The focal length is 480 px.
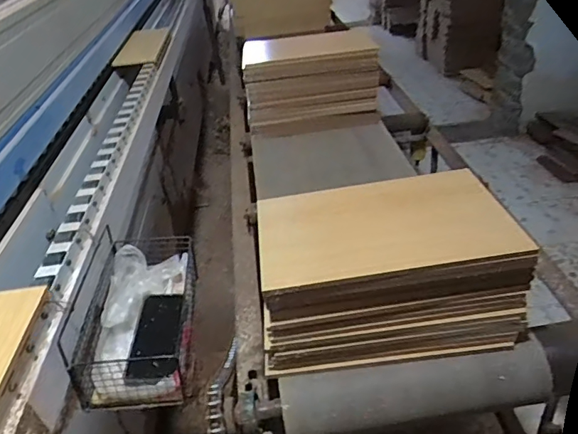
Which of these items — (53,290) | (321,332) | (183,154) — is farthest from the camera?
(183,154)

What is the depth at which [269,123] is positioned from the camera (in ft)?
4.792

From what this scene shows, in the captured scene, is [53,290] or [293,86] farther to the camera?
[293,86]

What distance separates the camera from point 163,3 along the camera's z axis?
7.515 ft

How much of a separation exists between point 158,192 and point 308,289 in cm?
115.0

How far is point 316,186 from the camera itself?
1.238m

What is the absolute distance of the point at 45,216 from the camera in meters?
0.850

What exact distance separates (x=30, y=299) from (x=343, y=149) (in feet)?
3.286

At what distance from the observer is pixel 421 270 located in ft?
2.130

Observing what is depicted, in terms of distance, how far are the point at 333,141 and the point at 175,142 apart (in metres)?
0.802

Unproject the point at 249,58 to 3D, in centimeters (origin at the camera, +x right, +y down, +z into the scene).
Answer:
(-13.7, -55.5, 169.3)

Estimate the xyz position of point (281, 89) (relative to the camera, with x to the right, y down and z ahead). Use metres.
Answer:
(-0.023, -0.380, 1.437)

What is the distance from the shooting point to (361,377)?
2.370 ft

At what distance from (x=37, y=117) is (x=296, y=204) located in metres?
0.518

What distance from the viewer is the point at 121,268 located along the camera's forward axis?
781 millimetres

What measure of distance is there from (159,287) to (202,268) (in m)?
1.284

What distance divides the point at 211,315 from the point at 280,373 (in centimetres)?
116.2

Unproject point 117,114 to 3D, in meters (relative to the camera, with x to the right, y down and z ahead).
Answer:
(-0.390, -0.232, 1.100)

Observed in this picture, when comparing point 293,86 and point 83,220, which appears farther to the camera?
point 293,86

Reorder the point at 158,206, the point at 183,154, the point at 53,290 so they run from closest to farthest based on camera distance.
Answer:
the point at 53,290 < the point at 158,206 < the point at 183,154

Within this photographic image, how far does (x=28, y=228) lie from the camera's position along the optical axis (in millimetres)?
822

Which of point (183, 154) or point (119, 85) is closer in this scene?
point (119, 85)

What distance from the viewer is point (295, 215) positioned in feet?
2.591
